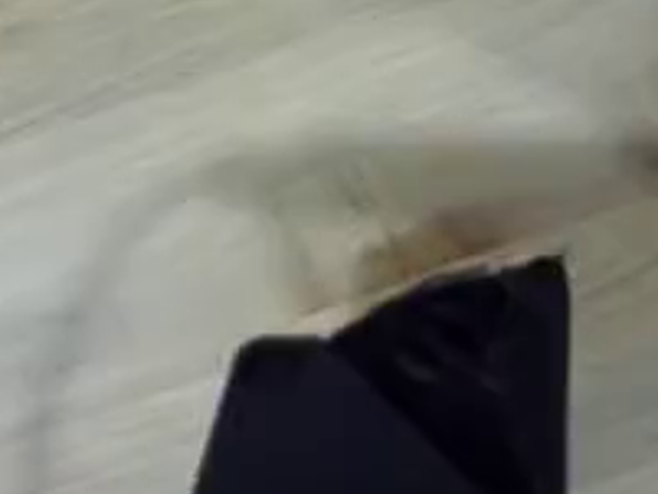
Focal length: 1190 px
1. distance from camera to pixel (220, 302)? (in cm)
43.3
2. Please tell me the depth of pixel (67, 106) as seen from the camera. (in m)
0.439
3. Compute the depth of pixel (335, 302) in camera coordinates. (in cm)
43.0
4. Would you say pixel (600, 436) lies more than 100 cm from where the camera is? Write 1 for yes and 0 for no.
0
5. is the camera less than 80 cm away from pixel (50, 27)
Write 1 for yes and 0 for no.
1
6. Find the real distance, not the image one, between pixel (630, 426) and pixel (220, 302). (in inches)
6.0
